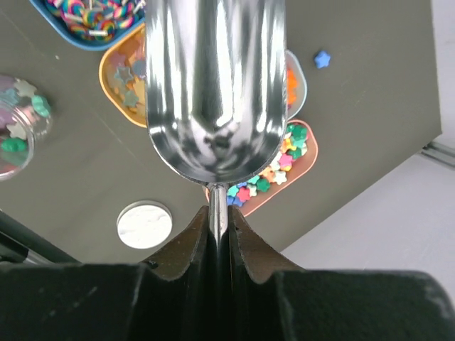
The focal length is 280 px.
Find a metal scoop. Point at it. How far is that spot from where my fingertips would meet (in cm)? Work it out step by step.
Where the fingertips would meet: at (220, 210), depth ~ 14.9 cm
Metal scoop: at (217, 64), depth ~ 10.6 cm
Forward = object depth - fingertip depth = 10.6 - 14.9 = -4.3 cm
Right of the fingertips ~ 0.0 cm
Down from the fingertips ~ -6.1 cm
Total distance = sqrt(forward**2 + right**2 + down**2) = sqrt((-4.3)**2 + 0.0**2 + (-6.1)**2) = 7.5 cm
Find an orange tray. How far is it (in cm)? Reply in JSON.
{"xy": [302, 165], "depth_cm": 46.0}
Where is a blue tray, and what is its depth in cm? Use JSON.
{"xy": [95, 45], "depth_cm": 28.5}
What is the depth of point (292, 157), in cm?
45.0
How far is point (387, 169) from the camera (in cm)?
58.7
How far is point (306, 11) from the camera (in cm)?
38.2
